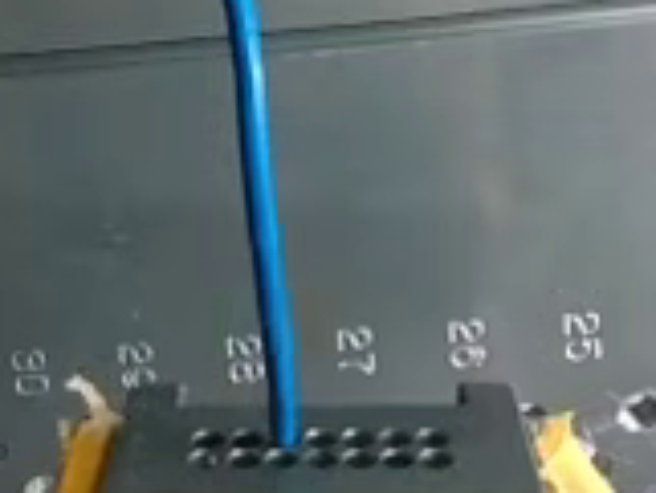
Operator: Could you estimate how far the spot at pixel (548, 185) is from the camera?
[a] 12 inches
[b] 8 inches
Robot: b
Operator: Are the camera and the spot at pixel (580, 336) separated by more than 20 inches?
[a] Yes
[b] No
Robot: b
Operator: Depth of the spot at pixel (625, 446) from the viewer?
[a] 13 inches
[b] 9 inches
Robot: b
